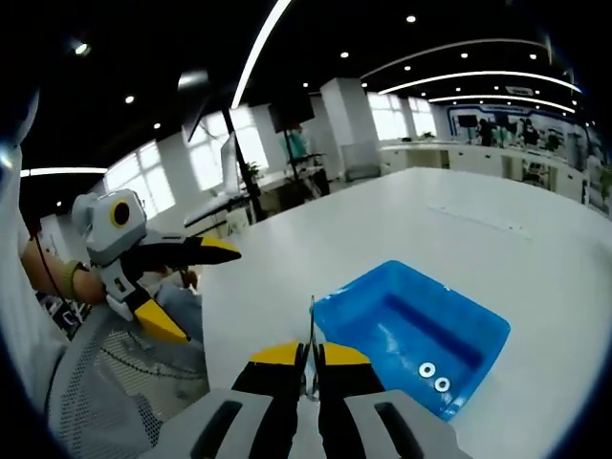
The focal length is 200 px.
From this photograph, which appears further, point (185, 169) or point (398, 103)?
point (398, 103)

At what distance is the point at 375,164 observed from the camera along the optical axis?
2.328 meters

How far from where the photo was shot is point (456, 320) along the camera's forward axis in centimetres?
14.9

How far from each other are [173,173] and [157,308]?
14.463 ft

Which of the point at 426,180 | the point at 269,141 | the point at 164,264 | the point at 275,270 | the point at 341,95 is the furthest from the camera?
the point at 269,141

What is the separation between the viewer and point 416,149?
2630 millimetres

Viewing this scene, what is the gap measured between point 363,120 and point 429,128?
10.783 feet

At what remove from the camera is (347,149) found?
7.460 ft

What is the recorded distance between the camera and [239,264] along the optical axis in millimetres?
454

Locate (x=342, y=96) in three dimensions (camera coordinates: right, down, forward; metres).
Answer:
(0.661, -2.876, 3.083)

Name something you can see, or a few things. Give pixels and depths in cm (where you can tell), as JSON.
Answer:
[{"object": "tweezers", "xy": [312, 322]}, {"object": "box", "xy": [426, 370], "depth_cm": 13.9}]

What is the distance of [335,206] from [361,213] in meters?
0.146

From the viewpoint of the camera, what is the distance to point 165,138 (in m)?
2.969

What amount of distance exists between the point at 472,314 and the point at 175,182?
453.6 cm

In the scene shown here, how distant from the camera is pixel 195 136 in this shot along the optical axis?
3255mm

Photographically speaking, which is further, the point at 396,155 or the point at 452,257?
the point at 396,155

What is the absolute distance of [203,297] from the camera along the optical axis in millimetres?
362

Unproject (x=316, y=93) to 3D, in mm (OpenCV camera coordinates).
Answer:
(183, -3713, 3918)
